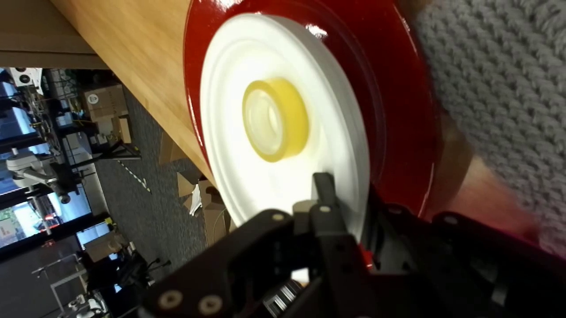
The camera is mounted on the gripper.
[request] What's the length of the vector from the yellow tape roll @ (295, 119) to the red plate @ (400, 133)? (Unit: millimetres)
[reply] 61mm
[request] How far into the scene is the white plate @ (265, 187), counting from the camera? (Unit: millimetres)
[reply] 231mm
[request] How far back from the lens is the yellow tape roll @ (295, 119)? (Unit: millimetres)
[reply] 179mm
